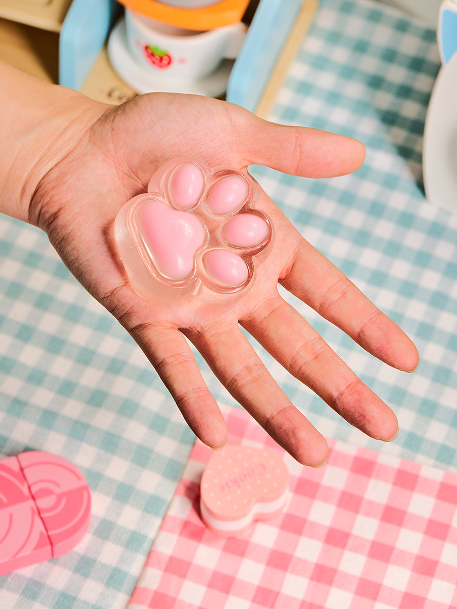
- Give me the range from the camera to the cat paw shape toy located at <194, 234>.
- 41.1 cm
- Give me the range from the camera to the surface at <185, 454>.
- 49.2 cm
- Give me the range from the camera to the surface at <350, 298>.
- 42.5 cm
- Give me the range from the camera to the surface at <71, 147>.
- 44.8 cm
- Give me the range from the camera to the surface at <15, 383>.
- 50.5 cm
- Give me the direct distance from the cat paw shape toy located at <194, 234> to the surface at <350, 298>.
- 7.3 cm
